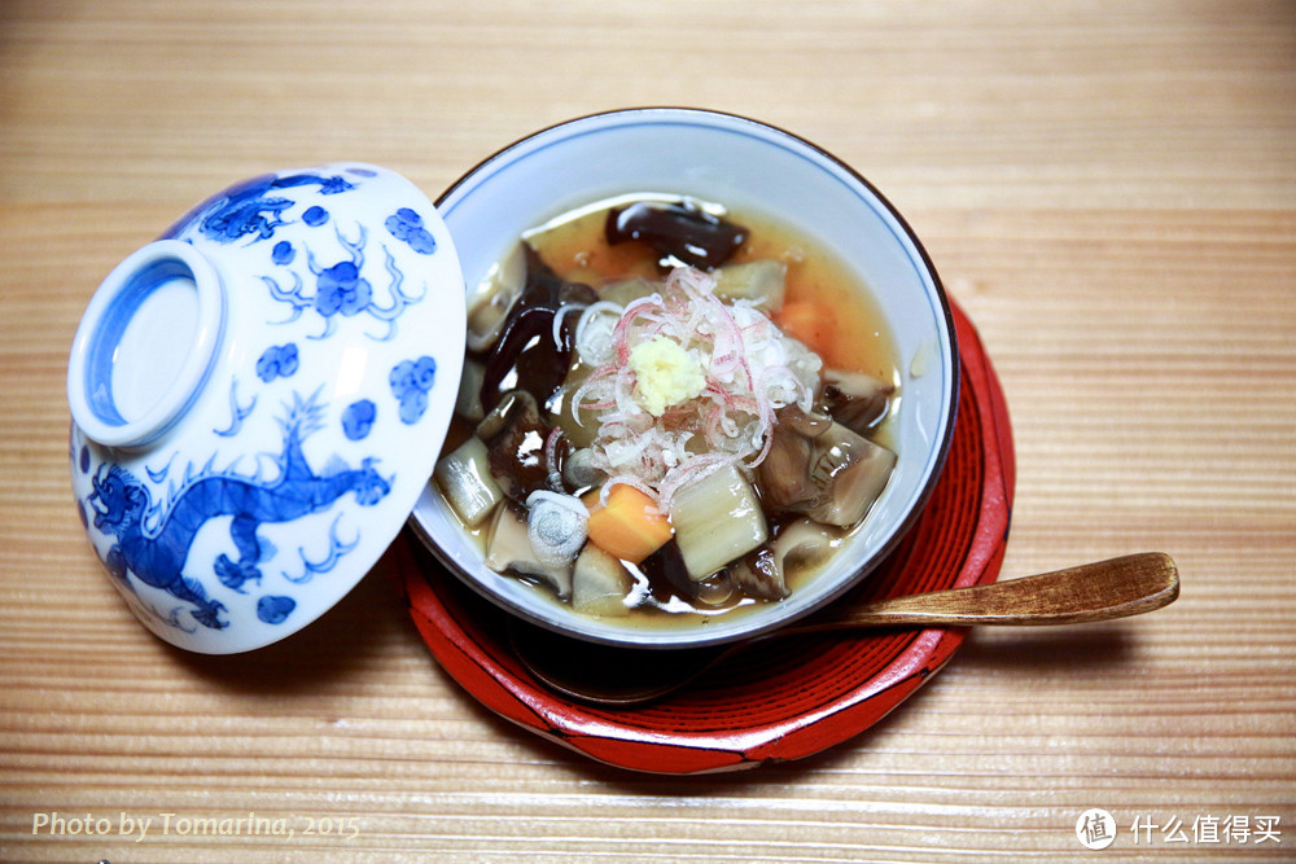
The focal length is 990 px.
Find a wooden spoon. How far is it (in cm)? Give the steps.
Position in the image: (914, 609)
Edge pixels: (530, 671), (1178, 578)
Apparent span = sqrt((1178 - 530)**2 + (671 - 578)**2) = 655 px
Real span ~ 15.3 cm
Depth = focal length * real span / apparent span = 990 * 15.3 / 655 = 23.1 cm
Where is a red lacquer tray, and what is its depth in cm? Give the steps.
Position in the image: (771, 671)
Edge pixels: (517, 723), (1005, 542)
Apparent span = sqrt((1005 - 517)**2 + (723 - 542)**2) = 520 px
Real span ~ 12.3 cm
Depth = focal length * real span / apparent span = 990 * 12.3 / 520 = 23.4 cm
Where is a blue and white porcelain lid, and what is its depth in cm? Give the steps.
Position in the image: (266, 400)
Edge pixels: (157, 634), (375, 167)
Apparent span = sqrt((375 - 157)**2 + (634 - 167)**2) = 515 px
Real span ~ 10.8 cm
Depth = focal length * real span / apparent span = 990 * 10.8 / 515 = 20.8 cm
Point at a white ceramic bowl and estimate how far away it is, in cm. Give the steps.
Position in the image: (739, 187)
Edge pixels: (607, 113), (863, 575)
Apparent span = sqrt((863 - 607)**2 + (575 - 113)**2) = 528 px
Real span ~ 13.6 cm
Depth = focal length * real span / apparent span = 990 * 13.6 / 528 = 25.5 cm
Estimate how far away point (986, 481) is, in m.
0.246
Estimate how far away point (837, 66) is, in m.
0.338
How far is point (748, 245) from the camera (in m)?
0.276
